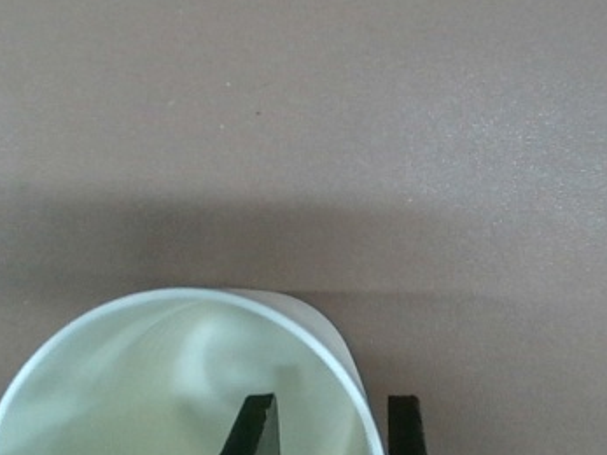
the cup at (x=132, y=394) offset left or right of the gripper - left by 5.0 cm
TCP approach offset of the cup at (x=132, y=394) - 0.6 cm
